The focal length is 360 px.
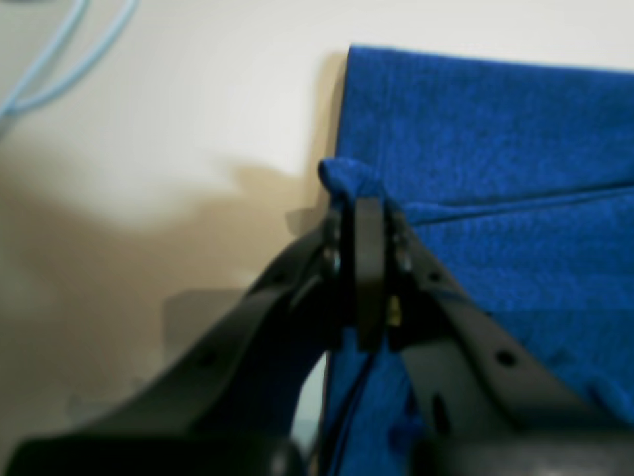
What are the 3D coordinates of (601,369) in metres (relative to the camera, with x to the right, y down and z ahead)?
(0.120, 0.056, 0.137)

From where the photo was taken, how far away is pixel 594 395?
135mm

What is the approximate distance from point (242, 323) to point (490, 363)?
0.046m

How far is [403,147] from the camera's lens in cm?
14.9

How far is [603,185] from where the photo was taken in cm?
13.9

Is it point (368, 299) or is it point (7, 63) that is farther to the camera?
point (7, 63)

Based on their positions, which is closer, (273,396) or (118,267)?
(273,396)

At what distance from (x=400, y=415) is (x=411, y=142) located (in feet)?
0.410

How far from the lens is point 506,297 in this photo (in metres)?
0.143

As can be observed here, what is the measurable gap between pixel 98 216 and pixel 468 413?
19.2 cm

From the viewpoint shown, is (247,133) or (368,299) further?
(247,133)

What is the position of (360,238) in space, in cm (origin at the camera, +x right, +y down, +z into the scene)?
(1.3, 0.0, 10.5)

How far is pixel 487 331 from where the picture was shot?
65 mm

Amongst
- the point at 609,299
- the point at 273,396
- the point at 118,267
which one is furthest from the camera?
the point at 118,267

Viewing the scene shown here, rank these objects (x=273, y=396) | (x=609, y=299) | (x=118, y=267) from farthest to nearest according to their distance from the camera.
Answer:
(x=118, y=267) → (x=609, y=299) → (x=273, y=396)

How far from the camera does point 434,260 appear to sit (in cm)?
9.0

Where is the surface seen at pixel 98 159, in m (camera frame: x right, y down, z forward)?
(-0.107, -0.039, 0.192)

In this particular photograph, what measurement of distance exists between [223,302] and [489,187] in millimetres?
133

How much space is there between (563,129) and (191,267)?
180 millimetres

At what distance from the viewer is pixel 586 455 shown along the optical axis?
0.034m

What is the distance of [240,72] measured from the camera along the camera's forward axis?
0.174 meters

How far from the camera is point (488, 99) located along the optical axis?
0.473ft

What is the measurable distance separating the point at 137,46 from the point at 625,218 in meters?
0.235
